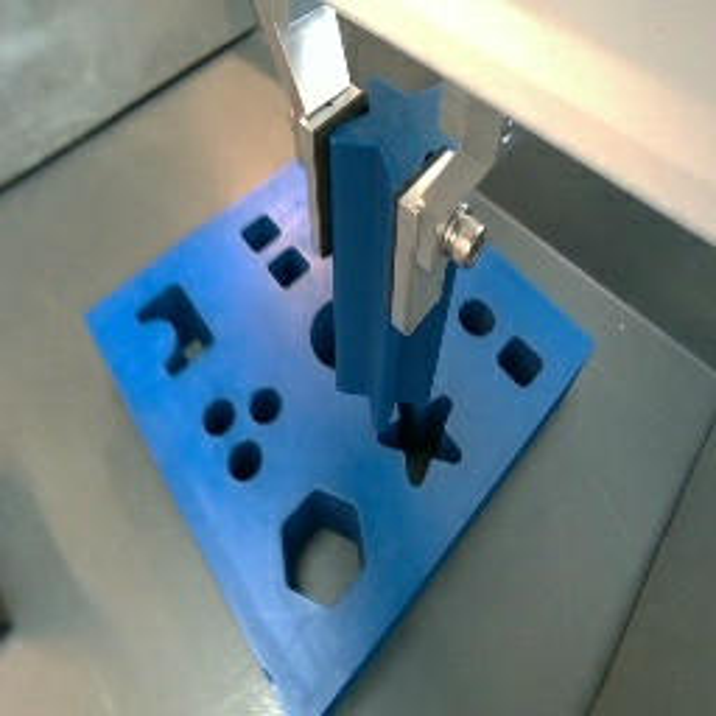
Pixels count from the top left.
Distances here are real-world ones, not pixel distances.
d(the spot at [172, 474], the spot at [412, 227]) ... 18.3 cm
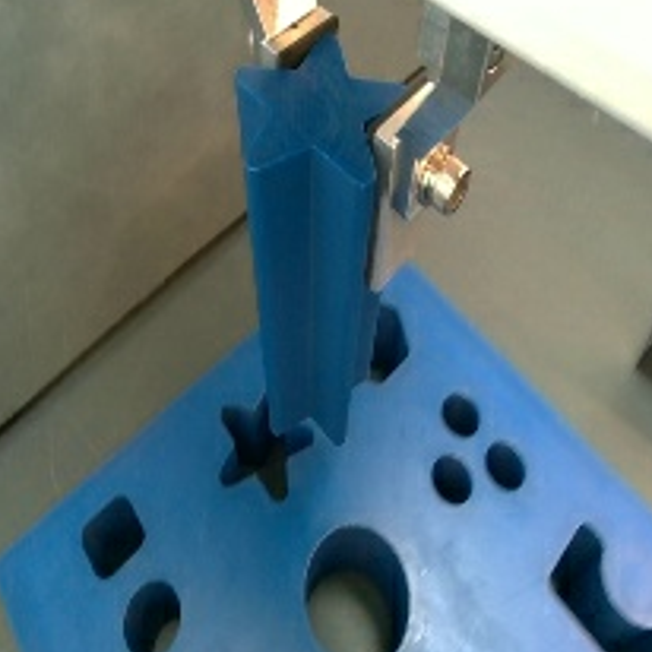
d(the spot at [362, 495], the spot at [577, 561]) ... 10.6 cm
